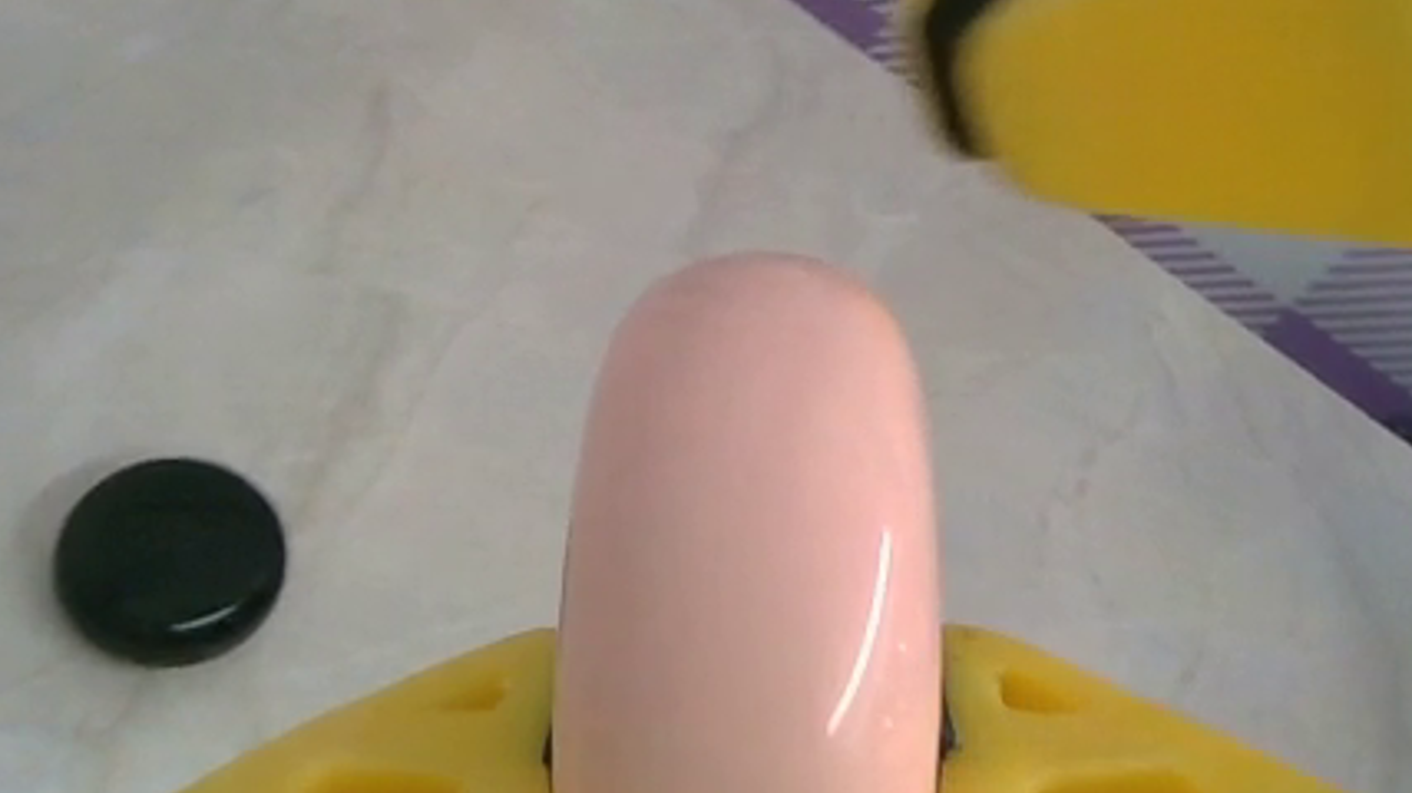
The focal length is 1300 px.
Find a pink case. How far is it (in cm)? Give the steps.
Position in the image: (748, 553)
Endpoints: (557, 634), (940, 634)
Apparent span = 940 − 557 = 383 px
Real span ≈ 1.9 cm
Depth = focal length × real span ÷ apparent span = 1300 × 1.9 ÷ 383 = 6.4 cm
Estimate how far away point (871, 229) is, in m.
0.535
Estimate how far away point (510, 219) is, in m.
0.440
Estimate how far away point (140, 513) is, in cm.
28.8
